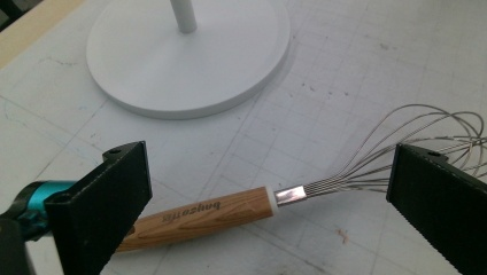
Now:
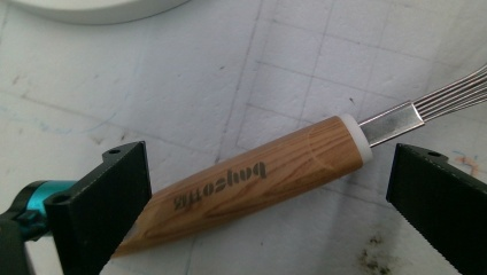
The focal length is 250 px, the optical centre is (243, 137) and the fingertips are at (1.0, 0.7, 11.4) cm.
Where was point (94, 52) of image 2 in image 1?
[143, 130]
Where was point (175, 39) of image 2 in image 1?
[190, 133]
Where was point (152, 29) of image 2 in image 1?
[179, 126]
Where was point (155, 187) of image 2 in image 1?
[152, 213]
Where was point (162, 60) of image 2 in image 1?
[179, 142]
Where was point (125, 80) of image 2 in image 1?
[155, 148]
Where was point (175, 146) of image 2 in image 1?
[172, 191]
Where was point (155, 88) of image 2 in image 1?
[171, 156]
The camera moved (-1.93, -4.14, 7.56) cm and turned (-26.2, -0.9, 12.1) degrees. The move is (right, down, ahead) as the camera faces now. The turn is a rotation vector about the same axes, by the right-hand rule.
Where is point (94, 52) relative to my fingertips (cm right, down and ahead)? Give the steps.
Match in image 1: (143, 130)
Lens distortion: small
With the camera's turn undone = (143, 130) rotated by (26.2, 0.9, -12.1) degrees = (125, 31)
Shift in x = 125 - 94 = 31 px
Pixels from centre = 125 - 243 = -118 px
Depth = (focal length × move right - pixels from centre × move ahead) / shift = (250 × (-1.93) - (-118) × 7.56) / 31 = (-482.5 - (-892.08)) / 31 = 409.58 / 31 = 13.2 cm
Right of the camera = (x - centre x) × depth / focal length = (94 - 243) × 13.2 / 250 = -7.9 cm
Down from the camera = (y - centre y) × depth / focal length = (52 - 137) × 13.2 / 250 = -4.5 cm
From the fingertips = (right, down, depth) - fingertips = (-7.9, -4.5, 13.2) - (1.0, 0.7, 11.4) = (-8.9, -5.2, 1.8) cm
Between the fingers? no
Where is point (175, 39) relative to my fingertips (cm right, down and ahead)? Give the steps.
Match in image 1: (190, 133)
Lens distortion: small
With the camera's turn undone = (190, 133) rotated by (26.2, 0.9, -12.1) degrees = (176, 23)
Shift in y = 23 - 39 = -16 px
Pixels from centre = 23 - 137 = -114 px
Depth = (focal length × move down - pixels from centre × move ahead) / shift = (250 × (-4.14) - (-114) × 7.56) / (-16) = (-1035 - (-861.84)) / (-16) = -173.16 / (-16) = 10.8 cm
Right of the camera = (x - centre x) × depth / focal length = (175 - 243) × 10.8 / 250 = -2.9 cm
Down from the camera = (y - centre y) × depth / focal length = (39 - 137) × 10.8 / 250 = -4.2 cm
From the fingertips = (right, down, depth) - fingertips = (-2.9, -4.2, 10.8) - (1.0, 0.7, 11.4) = (-3.9, -4.9, -0.6) cm
Between the fingers? no
